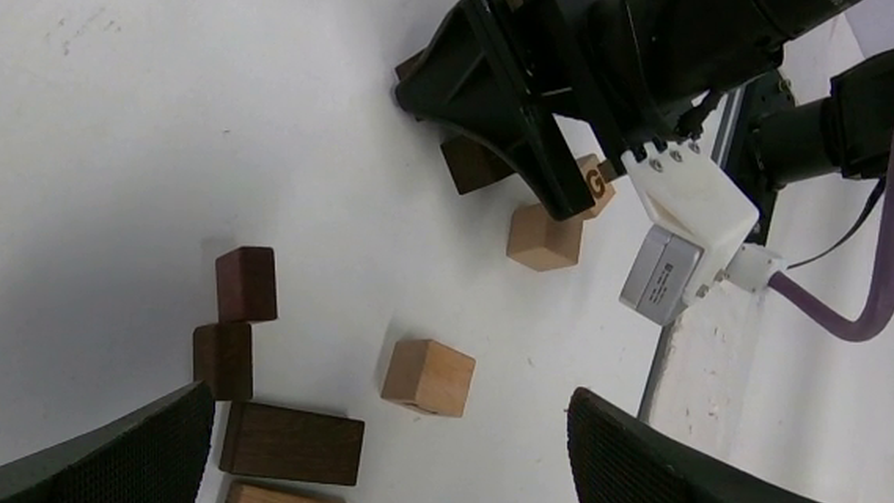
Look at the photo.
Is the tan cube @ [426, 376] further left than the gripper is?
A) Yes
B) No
B)

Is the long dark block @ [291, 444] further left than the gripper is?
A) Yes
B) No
A)

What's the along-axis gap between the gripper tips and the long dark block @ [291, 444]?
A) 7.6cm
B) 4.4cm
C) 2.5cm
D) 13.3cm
B)

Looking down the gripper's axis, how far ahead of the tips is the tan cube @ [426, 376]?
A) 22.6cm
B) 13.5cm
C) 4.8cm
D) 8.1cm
D)

